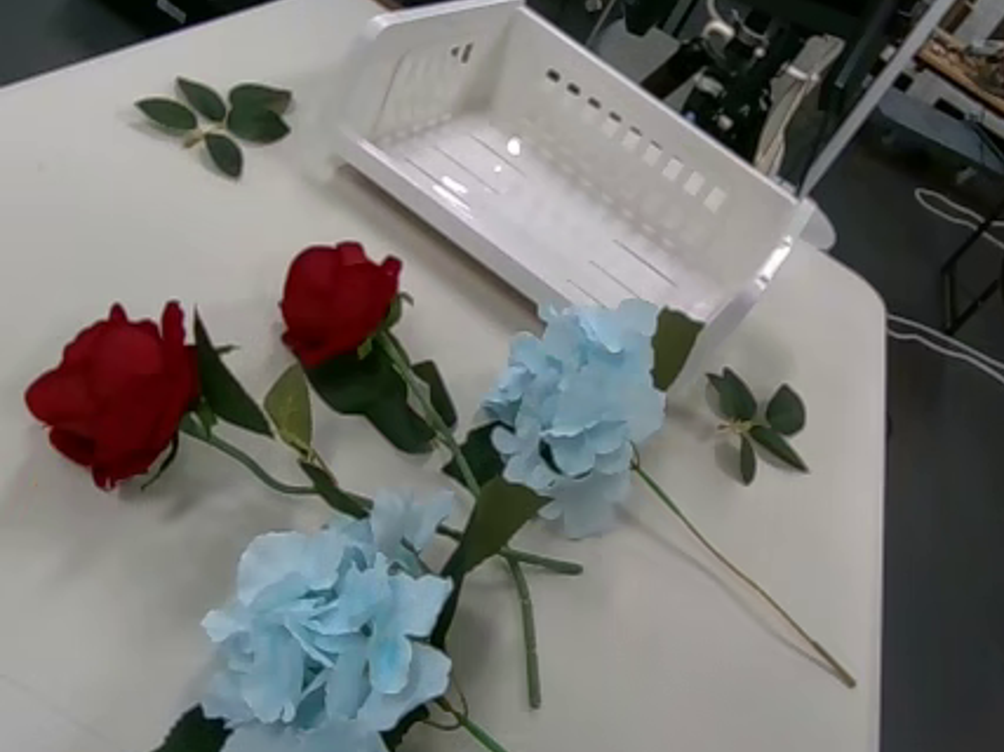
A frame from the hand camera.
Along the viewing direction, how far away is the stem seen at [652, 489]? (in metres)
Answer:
0.645
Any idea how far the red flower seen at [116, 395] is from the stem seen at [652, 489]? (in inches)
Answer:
14.0
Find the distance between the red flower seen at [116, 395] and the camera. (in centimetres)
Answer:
42.9
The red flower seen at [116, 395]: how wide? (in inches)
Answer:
3.3
